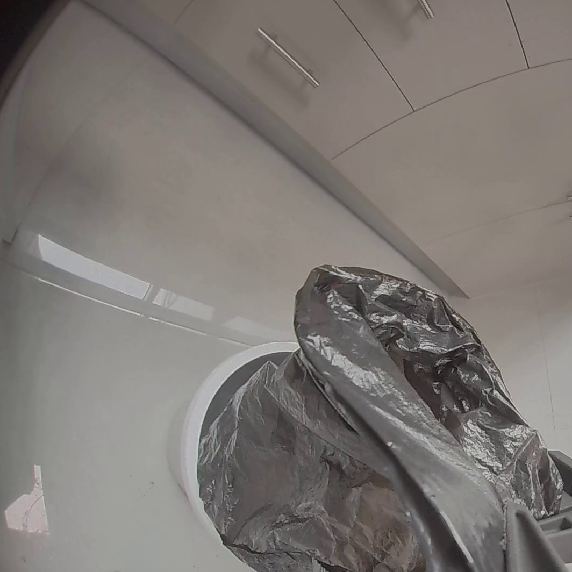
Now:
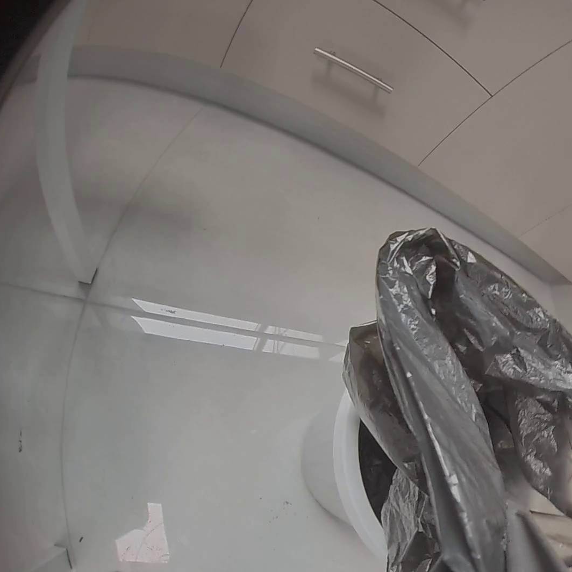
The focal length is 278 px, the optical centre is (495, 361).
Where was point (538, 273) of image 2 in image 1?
[438, 281]
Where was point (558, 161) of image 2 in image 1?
[467, 185]
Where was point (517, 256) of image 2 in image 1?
[418, 262]
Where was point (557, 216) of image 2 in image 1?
[459, 235]
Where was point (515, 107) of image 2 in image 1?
[434, 127]
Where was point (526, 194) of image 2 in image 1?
[431, 208]
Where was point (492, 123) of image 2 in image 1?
[409, 137]
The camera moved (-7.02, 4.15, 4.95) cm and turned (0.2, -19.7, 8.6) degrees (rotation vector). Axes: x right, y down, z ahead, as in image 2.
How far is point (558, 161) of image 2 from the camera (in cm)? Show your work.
In image 1: (467, 185)
Lens distortion: too large to triangulate
Estimated depth ≈ 55.7 cm
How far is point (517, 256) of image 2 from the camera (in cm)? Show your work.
In image 1: (418, 262)
Lens distortion: small
Without the rotation = (418, 262) rotated by (-0.2, 19.7, -8.6) degrees = (502, 272)
Disparity in y = 272 - 256 = 16 px
Pixels from centre = 272 - 361 = -89 px
Depth = (focal length * move down - pixels from centre * move ahead) / disparity = (278 * 4.15 - (-89) * 4.95) / 16 = (1153.7 - (-440.55)) / 16 = 1594.25 / 16 = 99.6 cm
